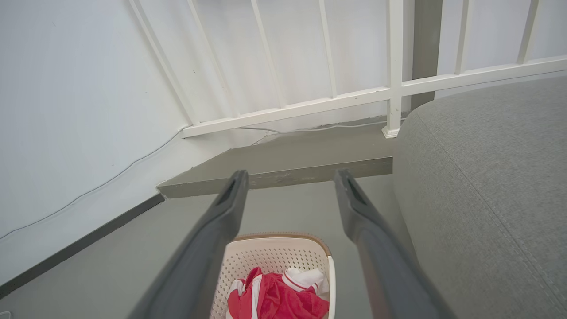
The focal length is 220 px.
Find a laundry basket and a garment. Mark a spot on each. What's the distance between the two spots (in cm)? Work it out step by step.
Laundry basket: at (276, 251), depth: about 50.6 cm
Garment: at (272, 296), depth: about 43.2 cm
Offset in the image plane: about 5.8 cm
Depth offset = 50.6 - 43.2 = 7.4 cm
Total distance = sqrt(offset in the image plane^2 + depth offset^2) = sqrt(5.8^2 + 7.4^2) = 9.4 cm
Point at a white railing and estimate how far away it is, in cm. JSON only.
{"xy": [526, 68], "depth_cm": 62.0}
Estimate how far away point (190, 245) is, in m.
0.068
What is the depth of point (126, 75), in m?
0.756
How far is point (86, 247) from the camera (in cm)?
84.8
